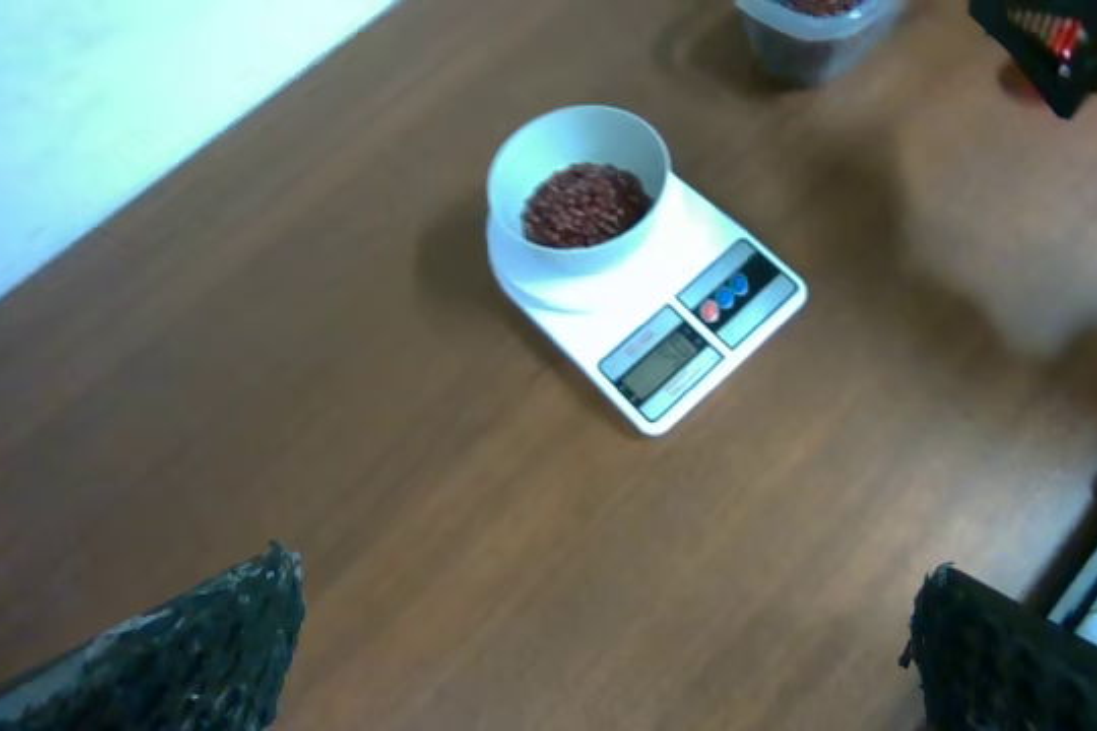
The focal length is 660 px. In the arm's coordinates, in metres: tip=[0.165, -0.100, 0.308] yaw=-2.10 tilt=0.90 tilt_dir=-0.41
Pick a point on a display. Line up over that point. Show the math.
Display: at (669, 356)
Where the gripper would land: (695, 656)
Offset right in the picture ≈ -0.010 m
Offset up in the picture ≈ 0.183 m
Picture right, in the arm's axes = (cos(yaw), sin(yaw)) = (cos(-2.10), sin(-2.10)) = (-0.505, -0.863)
Picture up, in the arm's axes = (-sin(yaw), cos(yaw)) = (0.863, -0.505)
Move = offset right × picture right + offset up × picture up = -0.010 × (-0.505, -0.863) + 0.183 × (0.863, -0.505) = (0.163, -0.084) m
New position = tip + move = (0.165, -0.100) + (0.163, -0.084) = (0.328, -0.184) m
Distance to move = √(0.163² + (-0.084)²) = 0.183 m
Lined up to begin with (within 0.02 m)? 0.183 ≥ 0.02, so no
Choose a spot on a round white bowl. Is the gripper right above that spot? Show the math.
Round white bowl: at (602, 135)
Where the gripper would land: (695, 656)
Offset right in the picture ≈ -0.050 m
Offset up in the picture ≈ 0.332 m
Picture right, in the arm's axes = (cos(yaw), sin(yaw)) = (cos(-2.10), sin(-2.10)) = (-0.505, -0.863)
Picture up, in the arm's axes = (-sin(yaw), cos(yaw)) = (0.863, -0.505)
Move = offset right × picture right + offset up × picture up = -0.050 × (-0.505, -0.863) + 0.332 × (0.863, -0.505) = (0.312, -0.125) m
New position = tip + move = (0.165, -0.100) + (0.312, -0.125) = (0.477, -0.225) m
Distance to move = √(0.312² + (-0.125)²) = 0.336 m
Lined up (within 0.02 m)? 0.336 ≥ 0.02, so no
